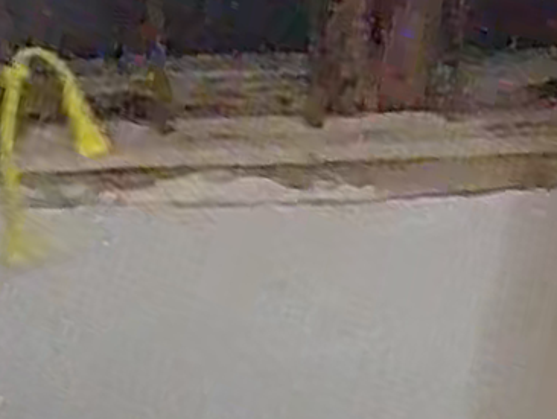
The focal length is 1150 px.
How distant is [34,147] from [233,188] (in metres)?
0.17

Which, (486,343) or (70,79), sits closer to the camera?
(70,79)

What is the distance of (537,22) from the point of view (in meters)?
0.95

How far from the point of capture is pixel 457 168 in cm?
99.6

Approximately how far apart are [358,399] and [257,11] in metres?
0.41

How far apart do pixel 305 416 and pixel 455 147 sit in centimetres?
32.0

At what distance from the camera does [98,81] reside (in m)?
0.93

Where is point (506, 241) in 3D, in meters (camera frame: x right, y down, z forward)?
(0.205, 0.029, 1.023)

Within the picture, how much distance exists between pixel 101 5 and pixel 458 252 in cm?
37.9

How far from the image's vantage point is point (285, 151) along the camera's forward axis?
97.4 centimetres

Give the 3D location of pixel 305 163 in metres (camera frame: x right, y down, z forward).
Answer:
(0.023, -0.039, 0.982)

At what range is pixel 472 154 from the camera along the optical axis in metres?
0.99

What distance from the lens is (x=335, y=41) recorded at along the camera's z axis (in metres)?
0.94

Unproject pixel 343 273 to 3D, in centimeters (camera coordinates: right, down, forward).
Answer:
(5.9, 5.8, 104.8)

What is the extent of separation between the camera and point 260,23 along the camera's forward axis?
94.0 centimetres

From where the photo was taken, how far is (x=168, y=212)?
98.6 cm

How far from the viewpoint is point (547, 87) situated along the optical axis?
3.172ft

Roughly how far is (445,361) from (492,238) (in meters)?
0.14

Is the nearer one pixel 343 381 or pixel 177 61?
pixel 177 61

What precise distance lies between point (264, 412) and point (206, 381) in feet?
0.22
